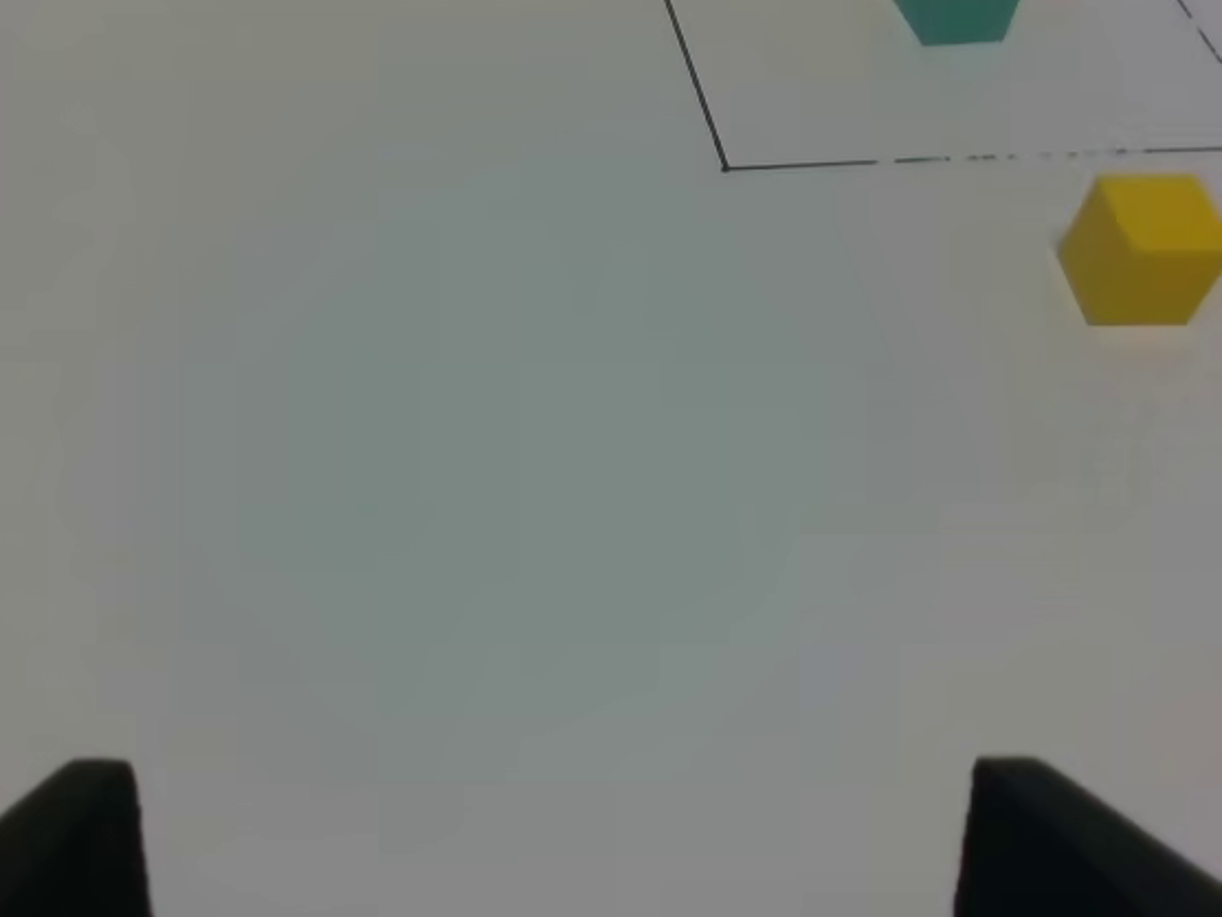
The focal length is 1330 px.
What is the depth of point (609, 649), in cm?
39.5
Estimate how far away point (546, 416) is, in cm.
44.8
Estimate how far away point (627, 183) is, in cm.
52.5
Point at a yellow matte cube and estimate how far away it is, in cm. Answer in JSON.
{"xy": [1141, 249], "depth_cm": 47.2}
